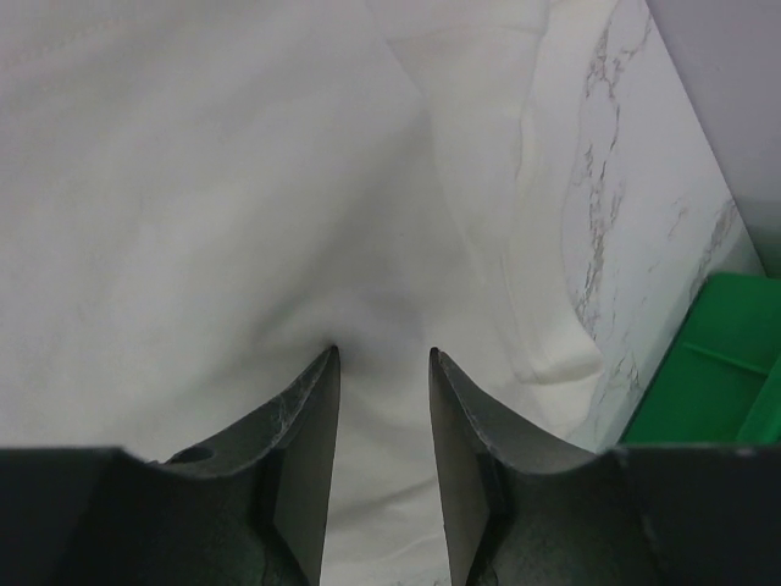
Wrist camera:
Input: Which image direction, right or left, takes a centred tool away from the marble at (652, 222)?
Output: left
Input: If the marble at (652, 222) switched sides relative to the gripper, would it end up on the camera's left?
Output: yes
